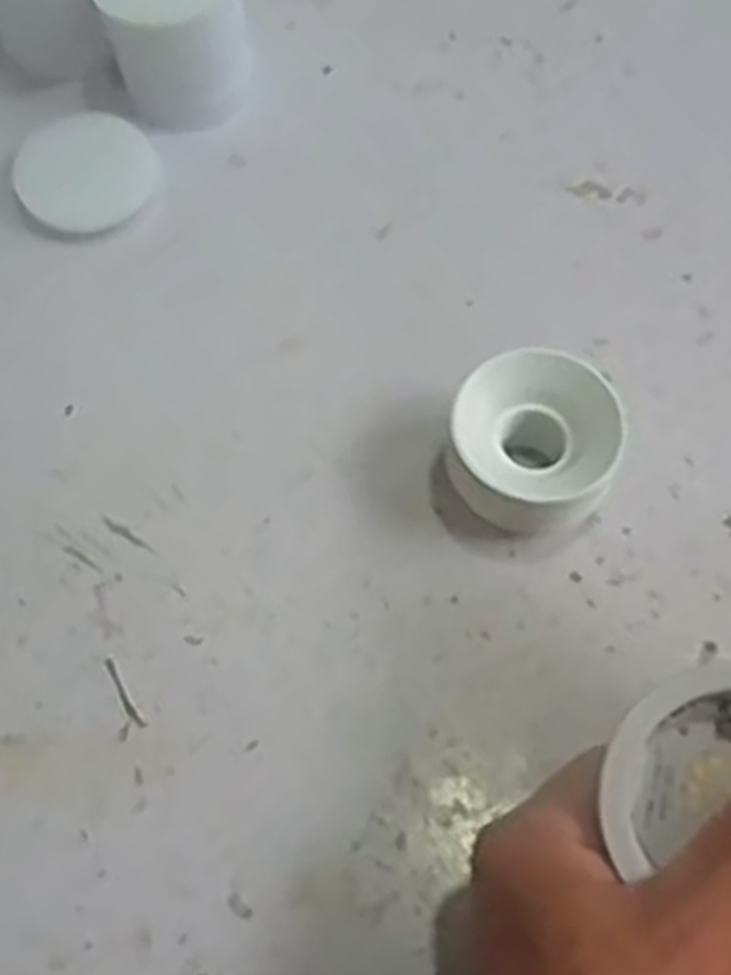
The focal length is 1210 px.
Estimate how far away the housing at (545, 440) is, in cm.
42.7
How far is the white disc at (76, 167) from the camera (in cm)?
52.1
